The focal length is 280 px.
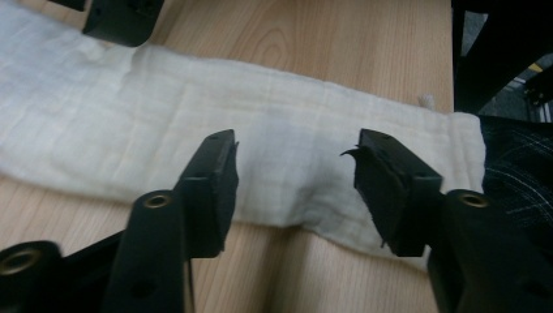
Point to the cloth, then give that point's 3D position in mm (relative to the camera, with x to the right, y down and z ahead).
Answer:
[294,142], at (9, -7, 142)

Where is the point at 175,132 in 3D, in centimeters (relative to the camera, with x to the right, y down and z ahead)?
(-5.0, -1.2, 14.0)

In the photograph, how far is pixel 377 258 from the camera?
13.1 centimetres

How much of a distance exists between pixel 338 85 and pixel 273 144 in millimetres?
56

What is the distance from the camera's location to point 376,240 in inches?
5.25

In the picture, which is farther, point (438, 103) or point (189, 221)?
point (438, 103)

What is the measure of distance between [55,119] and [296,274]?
5.21 inches

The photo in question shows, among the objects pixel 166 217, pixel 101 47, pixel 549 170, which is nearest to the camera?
pixel 166 217

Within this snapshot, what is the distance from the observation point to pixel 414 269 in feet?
0.431

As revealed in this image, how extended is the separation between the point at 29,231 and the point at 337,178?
135 millimetres

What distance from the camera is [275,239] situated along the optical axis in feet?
0.420

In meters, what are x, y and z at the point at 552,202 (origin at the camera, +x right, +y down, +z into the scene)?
(0.189, 0.032, 0.193)

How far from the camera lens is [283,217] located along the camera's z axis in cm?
12.9

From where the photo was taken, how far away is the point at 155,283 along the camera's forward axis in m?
0.048

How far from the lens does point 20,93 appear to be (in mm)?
134

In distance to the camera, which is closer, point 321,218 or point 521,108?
point 321,218

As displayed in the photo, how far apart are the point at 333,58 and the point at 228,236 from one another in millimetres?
122

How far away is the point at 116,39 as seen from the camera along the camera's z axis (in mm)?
138
